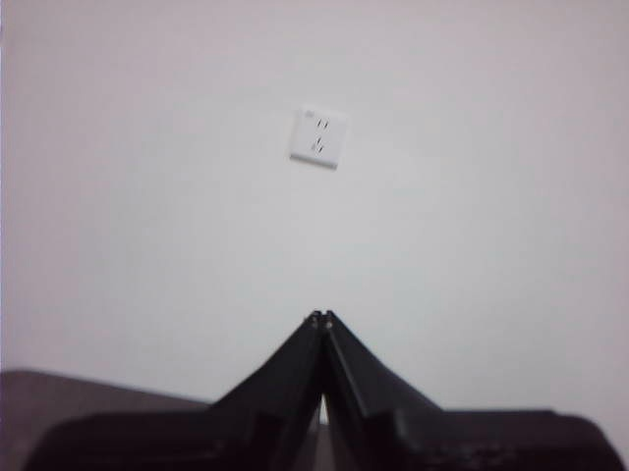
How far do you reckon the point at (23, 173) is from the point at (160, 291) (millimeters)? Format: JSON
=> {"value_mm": 300}
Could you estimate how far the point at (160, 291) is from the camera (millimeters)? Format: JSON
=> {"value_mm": 786}
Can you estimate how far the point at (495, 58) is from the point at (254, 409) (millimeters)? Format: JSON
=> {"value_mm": 884}
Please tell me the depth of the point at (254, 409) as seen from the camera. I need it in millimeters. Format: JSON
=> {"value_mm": 78}
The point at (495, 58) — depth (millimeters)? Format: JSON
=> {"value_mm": 818}
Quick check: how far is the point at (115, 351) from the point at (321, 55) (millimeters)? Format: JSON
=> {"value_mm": 637}
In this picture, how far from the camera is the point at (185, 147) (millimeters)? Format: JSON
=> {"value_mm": 776}
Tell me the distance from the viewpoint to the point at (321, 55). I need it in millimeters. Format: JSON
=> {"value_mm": 792}
